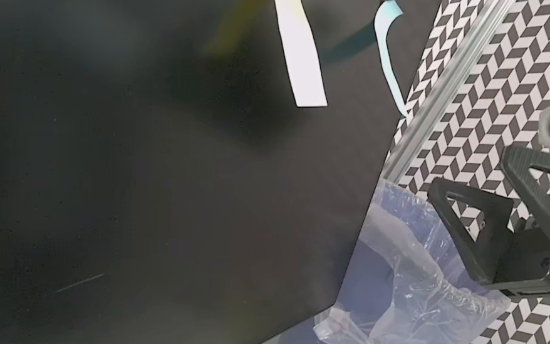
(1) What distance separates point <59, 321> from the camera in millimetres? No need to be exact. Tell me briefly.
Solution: Somewhere near 202 mm.
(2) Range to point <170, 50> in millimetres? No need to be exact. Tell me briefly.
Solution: I'd estimate 185 mm.
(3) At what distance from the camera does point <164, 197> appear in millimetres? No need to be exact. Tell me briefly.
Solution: 214 mm or so.
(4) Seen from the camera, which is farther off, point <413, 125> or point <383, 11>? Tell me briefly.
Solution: The farther one is point <413, 125>.
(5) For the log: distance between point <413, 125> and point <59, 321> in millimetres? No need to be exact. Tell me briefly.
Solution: Best guess: 663 mm.
